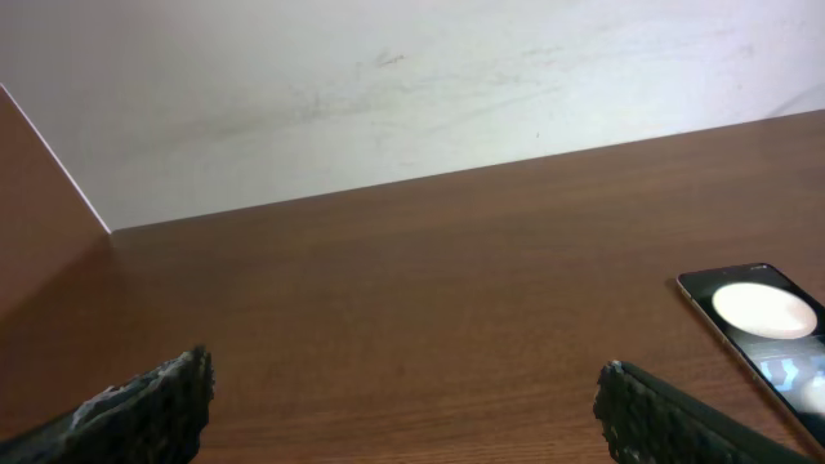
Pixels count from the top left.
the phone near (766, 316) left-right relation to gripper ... right
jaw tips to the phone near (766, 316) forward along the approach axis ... 16.4 cm
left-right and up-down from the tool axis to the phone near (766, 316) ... right 24.7 cm, then down 10.8 cm
